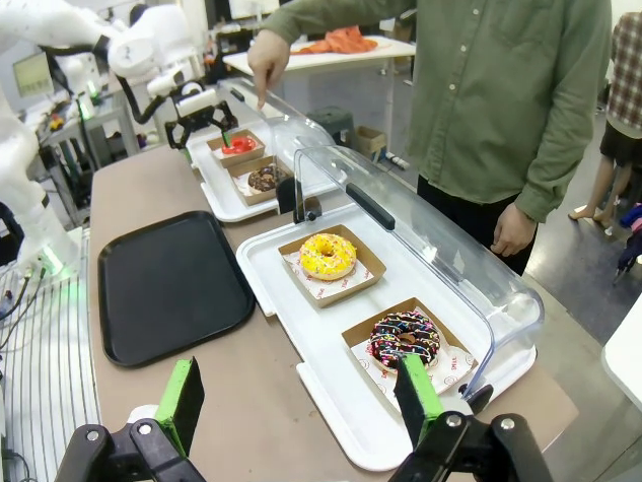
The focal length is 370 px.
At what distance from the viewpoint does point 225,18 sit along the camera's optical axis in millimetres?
3070

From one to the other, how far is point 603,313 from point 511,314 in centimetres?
154.4

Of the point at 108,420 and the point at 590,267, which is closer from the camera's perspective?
the point at 108,420

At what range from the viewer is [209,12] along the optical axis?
3.000 metres

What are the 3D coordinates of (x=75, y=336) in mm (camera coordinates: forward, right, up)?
(671, -547, -209)

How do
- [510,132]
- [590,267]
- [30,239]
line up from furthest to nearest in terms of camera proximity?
[590,267] → [30,239] → [510,132]

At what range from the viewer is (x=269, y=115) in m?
0.709

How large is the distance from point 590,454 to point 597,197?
1452mm

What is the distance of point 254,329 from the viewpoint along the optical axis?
1.770 ft

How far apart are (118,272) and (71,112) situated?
6.131 feet

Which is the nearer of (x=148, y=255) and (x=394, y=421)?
(x=394, y=421)

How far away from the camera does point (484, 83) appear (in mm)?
550

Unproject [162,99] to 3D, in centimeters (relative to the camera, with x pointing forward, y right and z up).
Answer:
(66.4, -32.2, 28.9)

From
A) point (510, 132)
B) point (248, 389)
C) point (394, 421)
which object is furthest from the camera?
point (510, 132)

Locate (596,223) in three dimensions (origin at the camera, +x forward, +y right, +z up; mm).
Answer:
(1828, 1713, 117)

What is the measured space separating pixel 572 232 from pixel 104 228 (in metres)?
2.222

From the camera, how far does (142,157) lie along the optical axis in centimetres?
103.5

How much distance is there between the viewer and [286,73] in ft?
5.301

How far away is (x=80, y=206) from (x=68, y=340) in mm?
1857

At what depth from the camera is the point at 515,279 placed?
1.224 feet

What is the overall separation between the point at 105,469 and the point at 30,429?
73.3 centimetres

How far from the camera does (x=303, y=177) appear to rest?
66.9 centimetres

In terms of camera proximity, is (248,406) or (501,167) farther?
(501,167)
